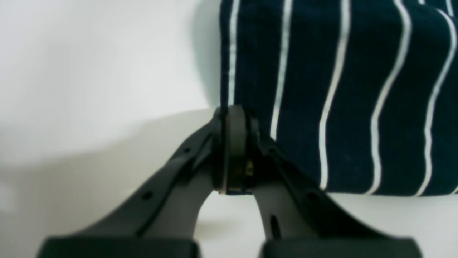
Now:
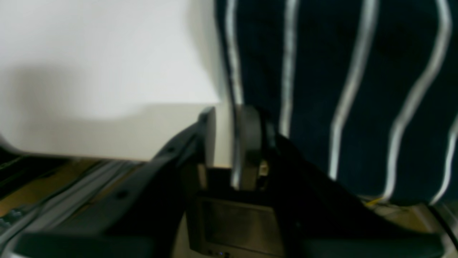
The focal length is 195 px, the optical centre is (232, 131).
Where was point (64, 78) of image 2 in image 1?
out of view
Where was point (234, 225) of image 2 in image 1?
out of view
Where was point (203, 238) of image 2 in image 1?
out of view
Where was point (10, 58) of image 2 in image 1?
out of view
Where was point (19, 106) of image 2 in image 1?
out of view
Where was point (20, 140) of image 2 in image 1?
out of view
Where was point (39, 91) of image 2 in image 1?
out of view
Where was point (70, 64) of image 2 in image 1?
out of view
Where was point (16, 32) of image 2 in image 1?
out of view
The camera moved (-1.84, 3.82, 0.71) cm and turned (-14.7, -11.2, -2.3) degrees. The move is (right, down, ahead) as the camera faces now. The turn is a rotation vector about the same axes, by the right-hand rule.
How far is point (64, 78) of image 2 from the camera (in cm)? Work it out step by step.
In image 1: out of view, so can't triangulate
Depth: about 14.6 cm
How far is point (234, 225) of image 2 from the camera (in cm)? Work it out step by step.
In image 1: out of view, so can't triangulate
Depth: about 54.3 cm
